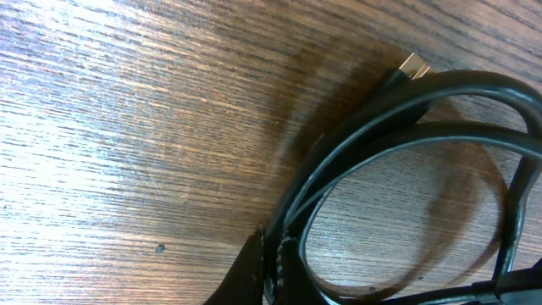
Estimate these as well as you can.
From the viewpoint of this shot, is the point at <285, 26> under 1 in away?
No.
Now find how far the point at <465, 100> is from the point at <222, 180>. (in inches) Just the number.
3.2
What distance is the point at <17, 60> from the camera at in inches? Just the number.
2.5
